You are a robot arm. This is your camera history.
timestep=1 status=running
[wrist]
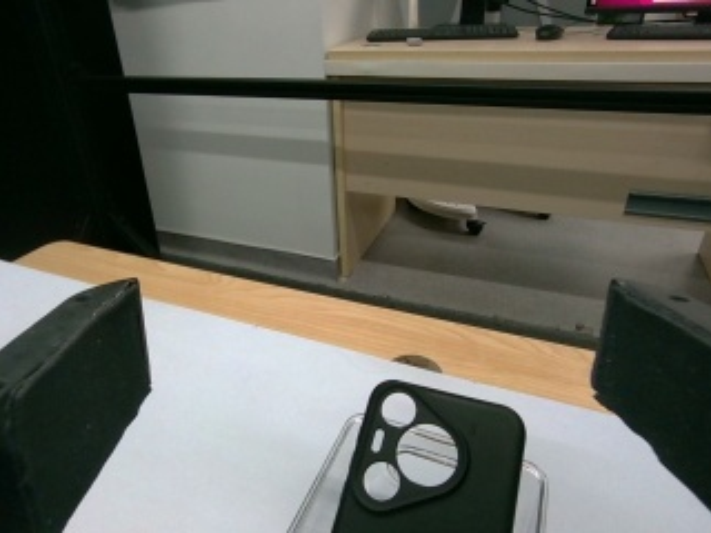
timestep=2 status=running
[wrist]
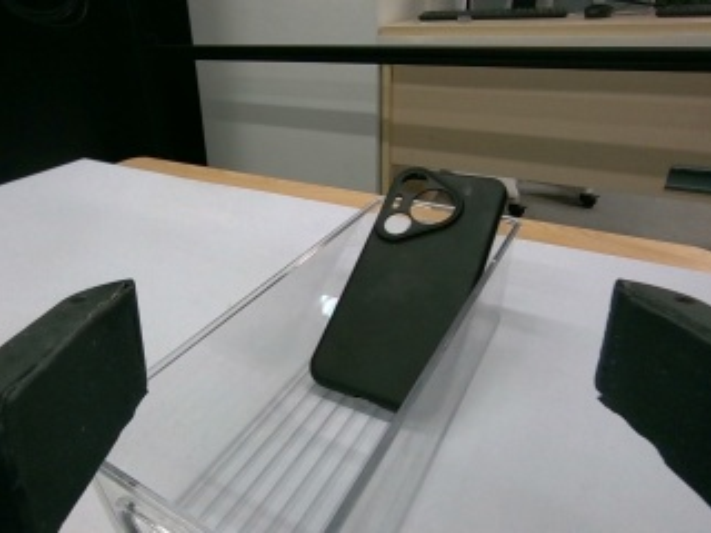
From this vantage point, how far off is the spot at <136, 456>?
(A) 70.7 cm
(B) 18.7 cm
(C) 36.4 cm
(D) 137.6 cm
B
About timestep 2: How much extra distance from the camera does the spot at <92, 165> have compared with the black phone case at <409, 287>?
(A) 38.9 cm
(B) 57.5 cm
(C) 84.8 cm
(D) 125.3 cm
A
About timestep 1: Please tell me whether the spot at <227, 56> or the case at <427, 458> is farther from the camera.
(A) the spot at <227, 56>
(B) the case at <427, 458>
A
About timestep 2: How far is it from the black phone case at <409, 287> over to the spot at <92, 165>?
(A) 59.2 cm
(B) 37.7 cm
A
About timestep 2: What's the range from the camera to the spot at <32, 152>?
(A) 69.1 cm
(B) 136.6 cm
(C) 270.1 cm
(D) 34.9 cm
B
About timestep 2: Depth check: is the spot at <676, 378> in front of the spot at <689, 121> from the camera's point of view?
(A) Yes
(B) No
A
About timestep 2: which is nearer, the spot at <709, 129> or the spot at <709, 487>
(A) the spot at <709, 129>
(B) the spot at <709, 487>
B
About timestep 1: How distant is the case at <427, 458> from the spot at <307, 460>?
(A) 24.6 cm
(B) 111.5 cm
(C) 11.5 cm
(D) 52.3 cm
C
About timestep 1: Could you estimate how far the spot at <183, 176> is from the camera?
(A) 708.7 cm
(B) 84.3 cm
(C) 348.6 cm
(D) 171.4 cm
D
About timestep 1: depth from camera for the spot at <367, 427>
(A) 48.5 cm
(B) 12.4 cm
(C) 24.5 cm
C
